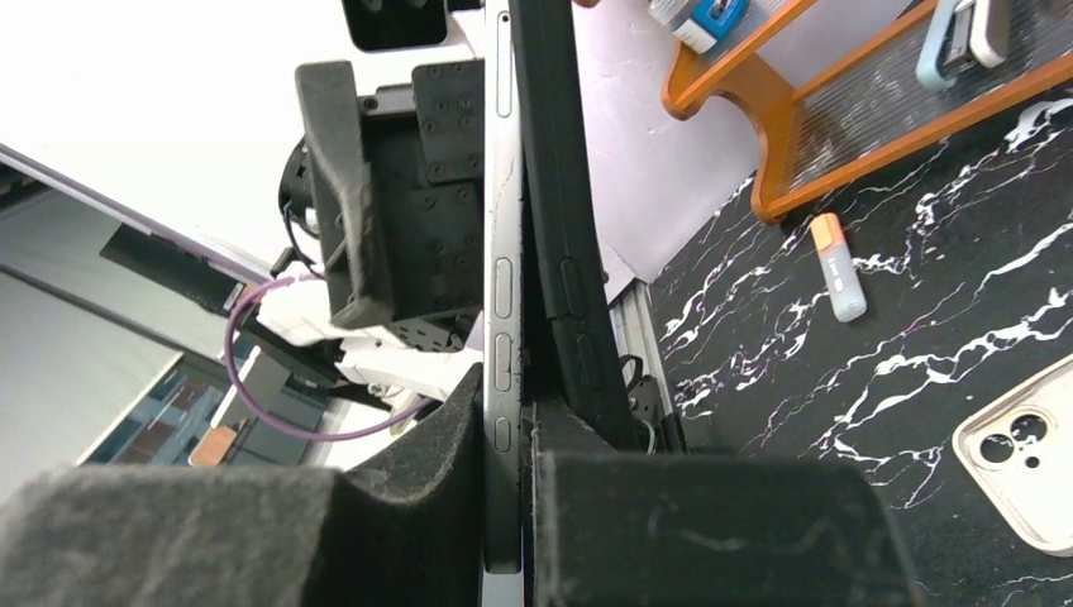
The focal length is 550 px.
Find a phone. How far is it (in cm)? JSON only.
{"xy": [502, 291], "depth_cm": 10.2}
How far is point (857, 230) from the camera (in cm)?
46.0
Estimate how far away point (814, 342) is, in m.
0.44
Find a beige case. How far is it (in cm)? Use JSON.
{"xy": [1019, 455], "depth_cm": 27.9}
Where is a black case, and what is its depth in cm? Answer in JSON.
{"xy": [557, 215], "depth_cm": 10.5}
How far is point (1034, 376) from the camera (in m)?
0.29
